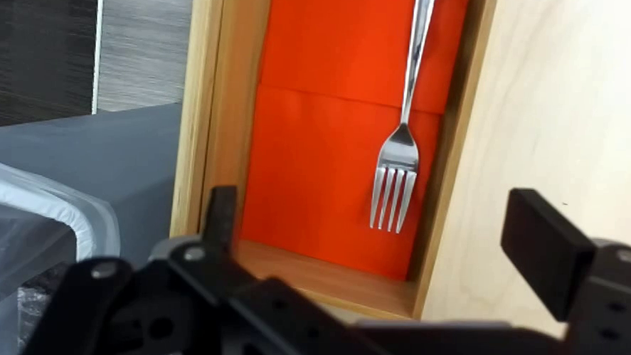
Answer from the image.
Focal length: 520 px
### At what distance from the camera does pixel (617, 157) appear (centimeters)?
around 34.3 cm

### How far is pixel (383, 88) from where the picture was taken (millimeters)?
around 350 mm

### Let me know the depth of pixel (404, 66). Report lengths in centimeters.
around 34.3 cm

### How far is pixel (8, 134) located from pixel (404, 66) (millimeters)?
around 598 mm

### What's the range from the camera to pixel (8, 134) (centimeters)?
around 69.4 cm

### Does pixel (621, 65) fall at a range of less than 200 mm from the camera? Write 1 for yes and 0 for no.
0

